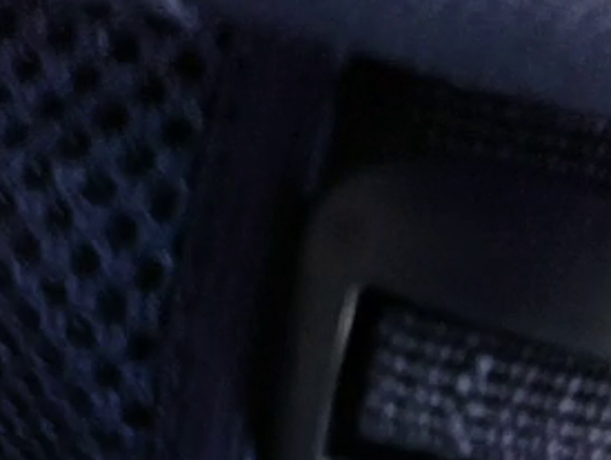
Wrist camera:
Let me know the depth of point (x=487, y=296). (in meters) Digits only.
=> 0.042
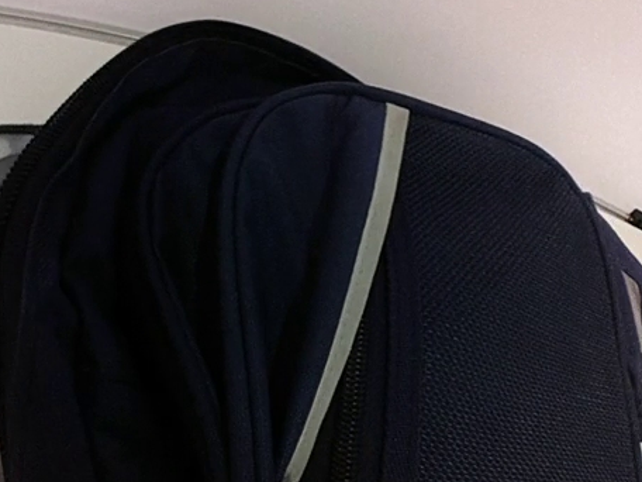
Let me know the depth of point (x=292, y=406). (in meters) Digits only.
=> 0.101
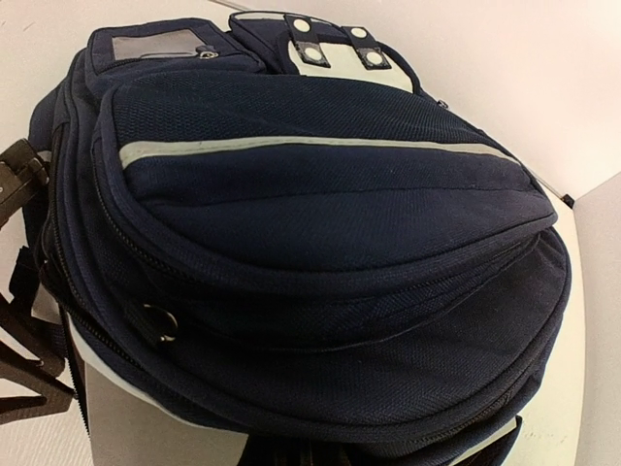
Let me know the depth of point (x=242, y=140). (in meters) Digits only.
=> 0.110
